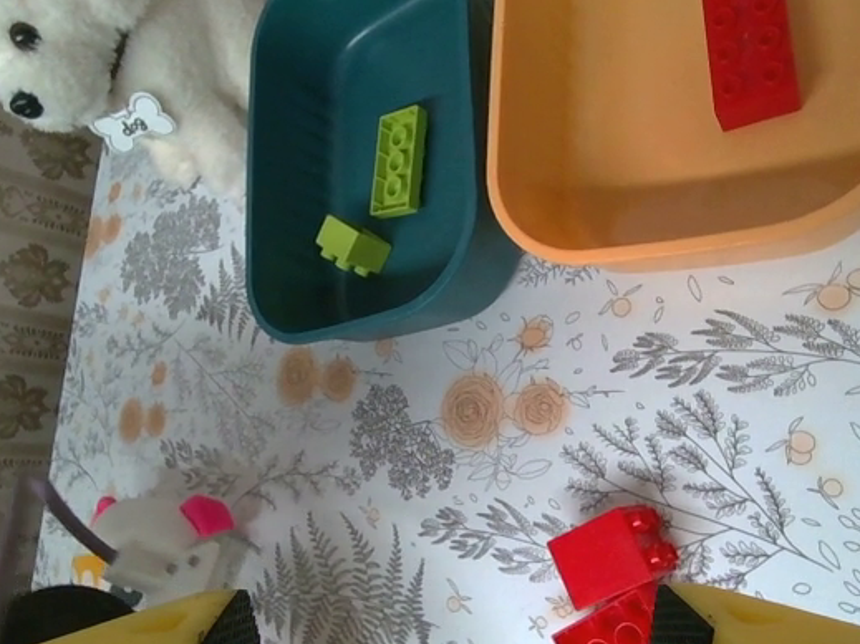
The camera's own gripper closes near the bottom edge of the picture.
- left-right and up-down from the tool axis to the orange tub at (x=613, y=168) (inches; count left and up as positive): [-3, 1]
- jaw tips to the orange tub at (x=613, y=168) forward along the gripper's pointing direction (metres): 0.26
